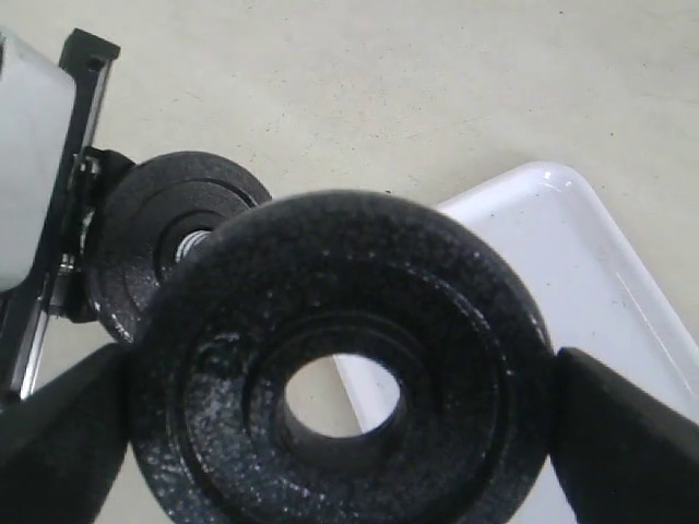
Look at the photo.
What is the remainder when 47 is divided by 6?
5

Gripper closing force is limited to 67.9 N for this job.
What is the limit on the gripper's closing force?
The gripper's closing force is limited to 67.9 N.

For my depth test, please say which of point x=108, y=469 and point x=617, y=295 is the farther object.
point x=617, y=295

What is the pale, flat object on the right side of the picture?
A white tray

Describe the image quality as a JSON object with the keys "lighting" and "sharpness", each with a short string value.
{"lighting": "bright and fairly even", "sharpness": "slightly soft"}

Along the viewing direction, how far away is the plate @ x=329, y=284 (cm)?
9.6

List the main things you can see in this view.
Black ring-shaped disc, smaller black disc, white tray, white object on the left, gripper fingers

